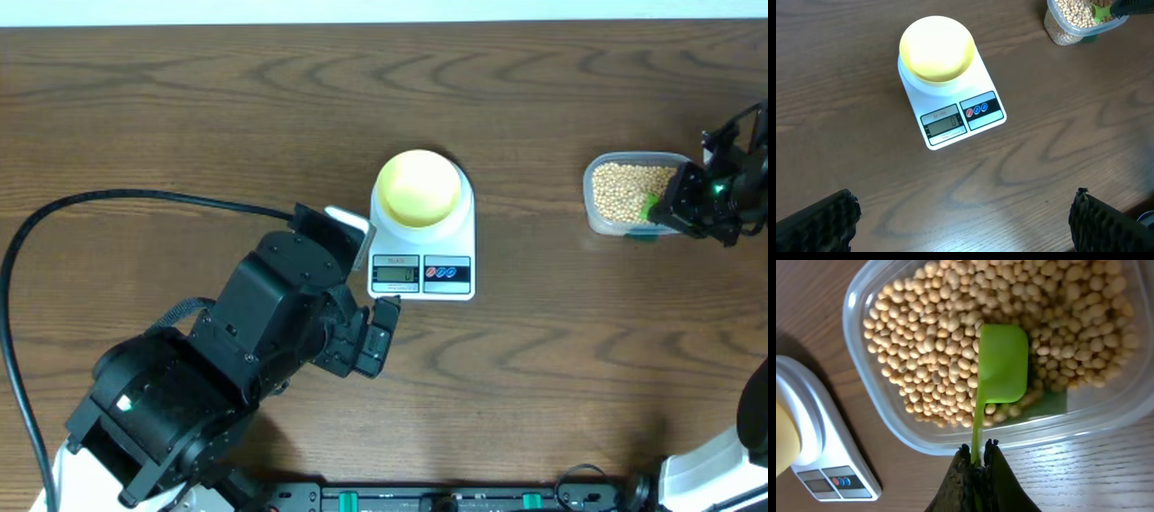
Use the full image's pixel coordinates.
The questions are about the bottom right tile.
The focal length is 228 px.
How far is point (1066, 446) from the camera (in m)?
0.182
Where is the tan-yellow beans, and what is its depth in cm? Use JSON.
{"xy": [931, 351], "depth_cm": 13.4}
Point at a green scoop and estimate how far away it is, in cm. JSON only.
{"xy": [1002, 364], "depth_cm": 11.1}
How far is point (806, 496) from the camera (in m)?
0.401
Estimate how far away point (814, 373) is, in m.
0.282
